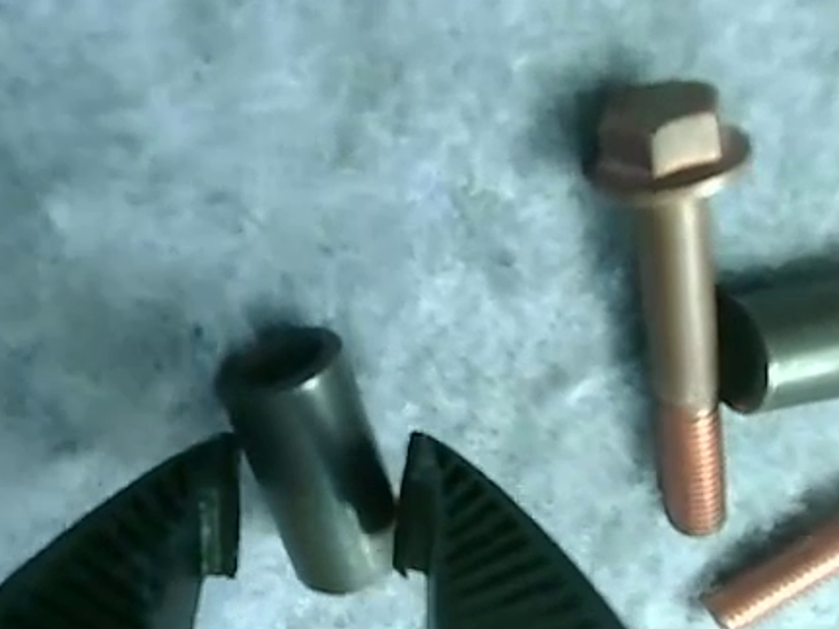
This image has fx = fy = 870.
- the dark sleeve physical width: 1.7 centimetres
- the dark sleeve end-to-end length: 3.9 centimetres
- depth to the copper bolt: 12.6 centimetres
